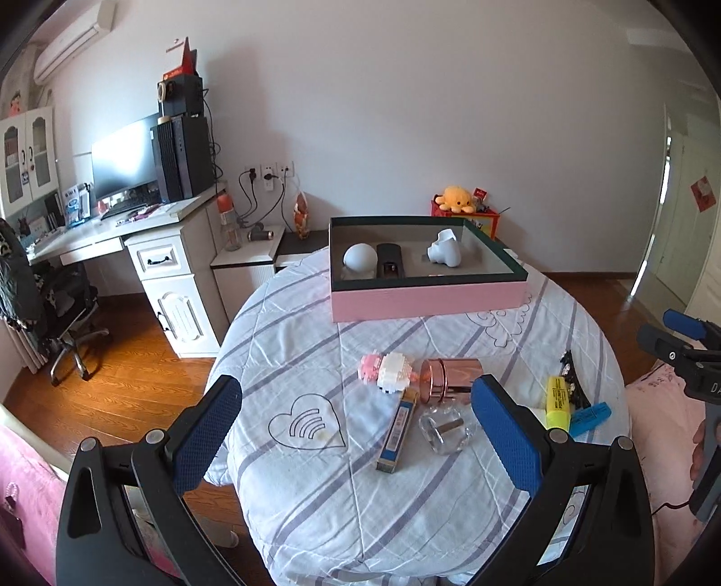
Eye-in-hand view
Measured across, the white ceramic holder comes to 5.7 cm.
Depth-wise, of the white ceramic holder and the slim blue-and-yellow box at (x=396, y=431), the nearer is the slim blue-and-yellow box.
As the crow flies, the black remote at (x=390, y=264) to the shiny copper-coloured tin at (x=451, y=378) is 24.8 cm.
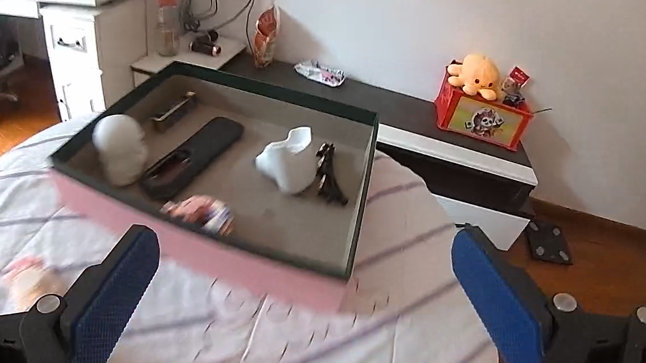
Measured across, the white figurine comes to 5.4 cm.
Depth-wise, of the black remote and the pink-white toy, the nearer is the pink-white toy.
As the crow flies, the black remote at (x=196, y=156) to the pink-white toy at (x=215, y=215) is 9.0 cm.
